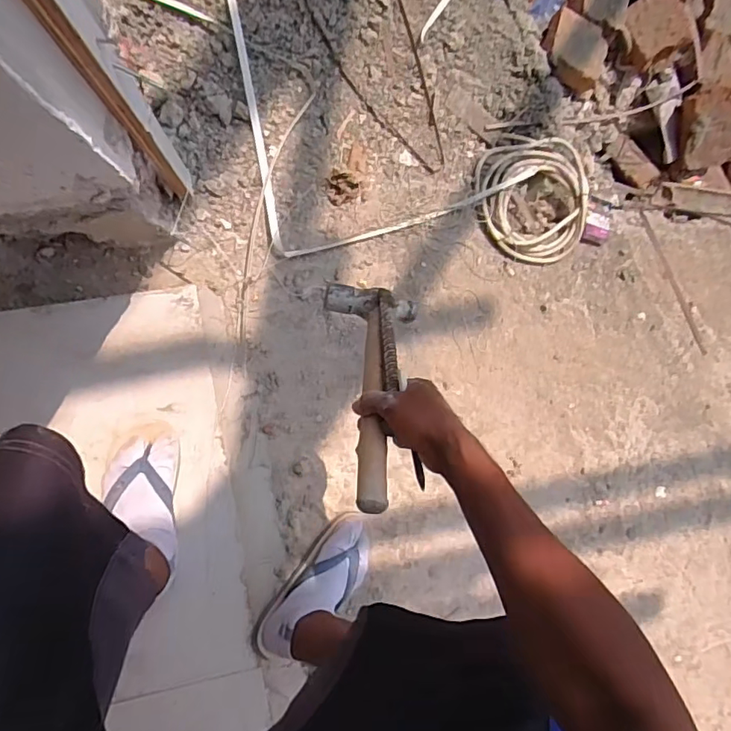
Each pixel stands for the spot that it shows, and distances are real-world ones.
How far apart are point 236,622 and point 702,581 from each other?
1.000m

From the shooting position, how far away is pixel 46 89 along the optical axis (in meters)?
0.354

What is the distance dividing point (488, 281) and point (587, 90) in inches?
16.60

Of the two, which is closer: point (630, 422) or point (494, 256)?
point (494, 256)

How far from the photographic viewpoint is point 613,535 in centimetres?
108.5

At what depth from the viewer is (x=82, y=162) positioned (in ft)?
1.486

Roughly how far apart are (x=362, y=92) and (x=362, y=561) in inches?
30.67

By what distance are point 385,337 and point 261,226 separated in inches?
13.54

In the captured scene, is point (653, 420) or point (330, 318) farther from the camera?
point (653, 420)

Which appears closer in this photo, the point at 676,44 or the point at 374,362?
the point at 374,362

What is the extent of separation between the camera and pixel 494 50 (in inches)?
37.18

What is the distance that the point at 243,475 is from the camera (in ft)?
2.776

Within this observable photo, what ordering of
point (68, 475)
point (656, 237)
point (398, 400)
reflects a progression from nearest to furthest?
point (68, 475)
point (398, 400)
point (656, 237)

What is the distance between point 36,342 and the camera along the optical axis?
754 millimetres

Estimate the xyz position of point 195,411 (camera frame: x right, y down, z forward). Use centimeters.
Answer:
(-25.8, 6.9, 80.6)

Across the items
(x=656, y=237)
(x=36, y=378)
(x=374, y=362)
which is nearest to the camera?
(x=374, y=362)

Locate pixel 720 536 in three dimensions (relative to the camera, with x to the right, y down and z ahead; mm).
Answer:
(781, 376, 1171)

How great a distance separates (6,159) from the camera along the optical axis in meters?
0.426

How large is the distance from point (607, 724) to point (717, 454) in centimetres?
102.2

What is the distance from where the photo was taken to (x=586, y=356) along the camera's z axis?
1.042 meters

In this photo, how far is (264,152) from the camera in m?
0.820

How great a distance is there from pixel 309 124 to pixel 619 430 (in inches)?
32.61

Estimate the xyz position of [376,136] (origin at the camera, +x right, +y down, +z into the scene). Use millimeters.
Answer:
(18, -383, 889)
